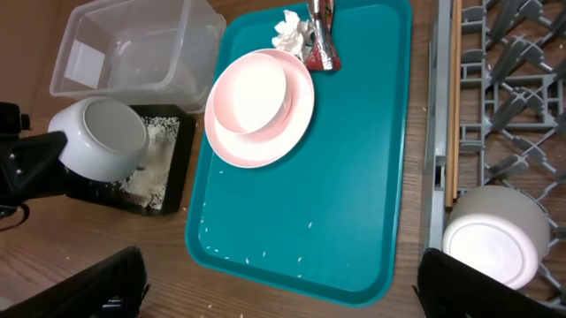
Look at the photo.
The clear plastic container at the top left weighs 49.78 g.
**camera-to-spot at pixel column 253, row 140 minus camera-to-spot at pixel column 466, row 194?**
The depth of the spot at pixel column 253, row 140 exceeds that of the spot at pixel column 466, row 194 by 15 cm.

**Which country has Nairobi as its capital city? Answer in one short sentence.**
Nairobi is the capital of Kenya.

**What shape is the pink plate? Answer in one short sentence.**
The pink plate is round.

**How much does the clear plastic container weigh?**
49.78 g

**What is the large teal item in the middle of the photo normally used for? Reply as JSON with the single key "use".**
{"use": "carrying or serving food and dishes"}

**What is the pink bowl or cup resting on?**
A pink plate

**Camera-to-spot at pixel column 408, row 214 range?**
In camera coordinates, the spot at pixel column 408, row 214 has a depth of 33 cm.

